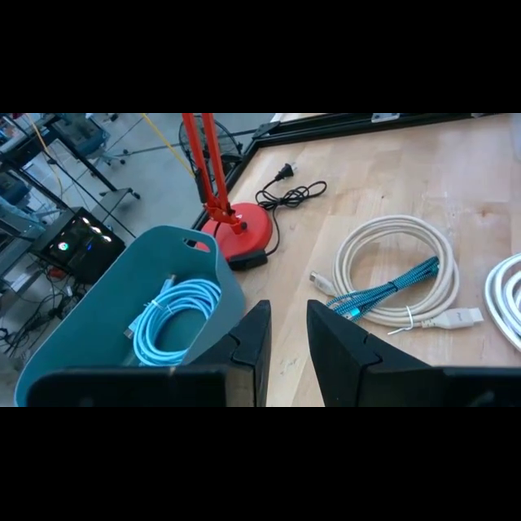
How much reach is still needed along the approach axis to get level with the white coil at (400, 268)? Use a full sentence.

The forward distance from the fingertips along the gripper's pointing direction to the white coil at (400, 268) is 0.221 m.

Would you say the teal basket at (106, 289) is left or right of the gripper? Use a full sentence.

To bring the tool in line with the teal basket at (106, 289), nudge it left.

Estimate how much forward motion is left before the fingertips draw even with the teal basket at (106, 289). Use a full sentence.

To be level with the teal basket at (106, 289), the gripper must still advance 0.260 m.

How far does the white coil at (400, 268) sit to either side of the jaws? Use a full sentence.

I need to move sideways to line up with the white coil at (400, 268), and the move is 0.167 m to the right.

